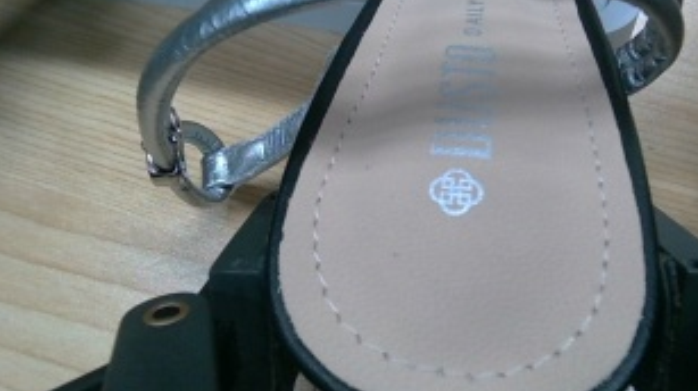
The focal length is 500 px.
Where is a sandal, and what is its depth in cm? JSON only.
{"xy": [464, 287], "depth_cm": 5.6}
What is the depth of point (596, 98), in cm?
7.3
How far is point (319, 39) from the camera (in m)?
0.17
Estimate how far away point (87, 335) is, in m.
0.11
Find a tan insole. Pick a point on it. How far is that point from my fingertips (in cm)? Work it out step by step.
Where the fingertips would meet: at (444, 218), depth ≈ 11.2 cm
Tan insole: at (462, 246), depth ≈ 5.9 cm
Forward = object depth − fingertip depth = 5.9 − 11.2 = -5.3 cm
Right of the fingertips ≈ -0.2 cm
Down from the fingertips ≈ 0.0 cm
Total distance = √(forward² + right² + down²) = √((-5.3)² + (-0.2)² + 0.0²) = 5.3 cm
